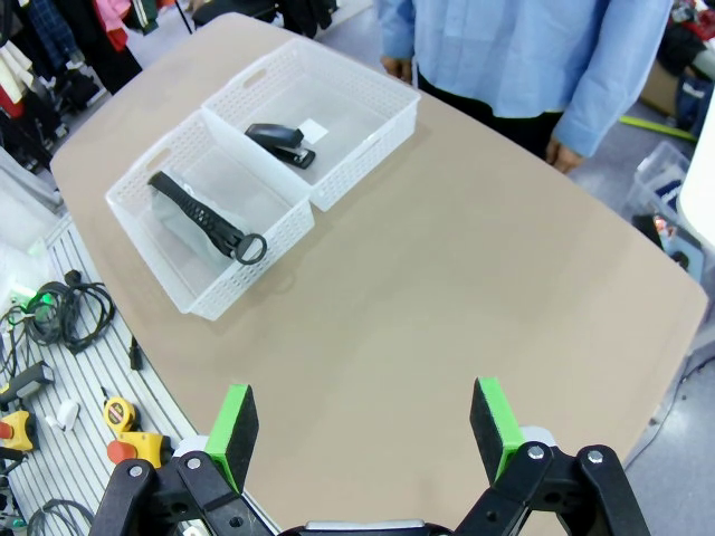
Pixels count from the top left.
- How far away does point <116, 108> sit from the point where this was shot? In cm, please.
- Roughly 77.0 cm.
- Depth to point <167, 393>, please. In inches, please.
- Roughly 24.8 in.
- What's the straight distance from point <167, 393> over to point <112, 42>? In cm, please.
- Roughly 171.2 cm.
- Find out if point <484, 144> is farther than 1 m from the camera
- No.
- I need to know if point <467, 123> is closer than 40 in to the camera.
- Yes.
